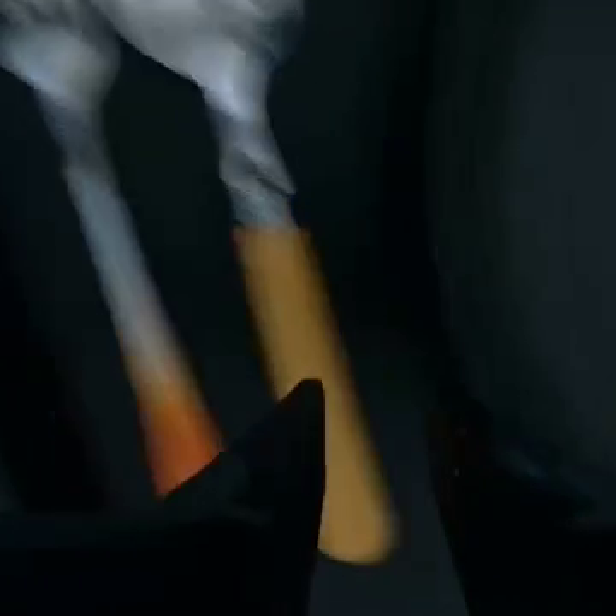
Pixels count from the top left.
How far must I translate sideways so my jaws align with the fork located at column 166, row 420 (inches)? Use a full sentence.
To be in line with the fork located at column 166, row 420, the fingertips should slide 2.2 inches to the left.
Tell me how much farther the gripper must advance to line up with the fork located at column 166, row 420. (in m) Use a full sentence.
The forward distance from the fingertips along the tool axis to the fork located at column 166, row 420 is 0.035 metres.
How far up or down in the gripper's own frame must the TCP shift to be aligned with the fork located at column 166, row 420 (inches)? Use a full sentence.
The gripper's vertical error to the fork located at column 166, row 420, expressed in its own frame, is 0.9 inches down.
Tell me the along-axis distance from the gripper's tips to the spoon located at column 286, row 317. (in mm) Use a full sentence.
The forward distance from the fingertips along the tool axis to the spoon located at column 286, row 317 is 40 millimetres.
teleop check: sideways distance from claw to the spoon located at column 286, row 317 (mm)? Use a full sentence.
The lateral offset of the spoon located at column 286, row 317 from the gripper fingertips is 23 millimetres to the left.
